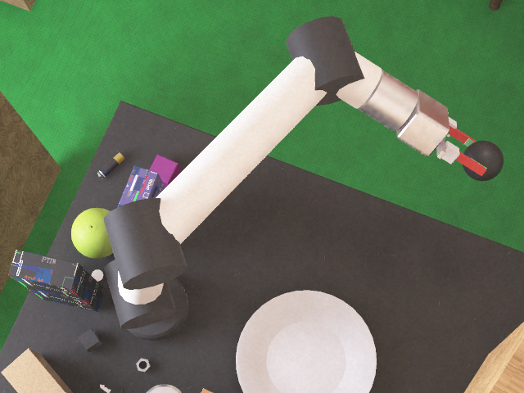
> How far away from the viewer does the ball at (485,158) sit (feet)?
around 4.7 feet
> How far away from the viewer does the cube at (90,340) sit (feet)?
around 5.3 feet
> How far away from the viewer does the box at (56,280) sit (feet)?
around 4.9 feet
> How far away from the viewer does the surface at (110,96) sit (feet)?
around 8.5 feet
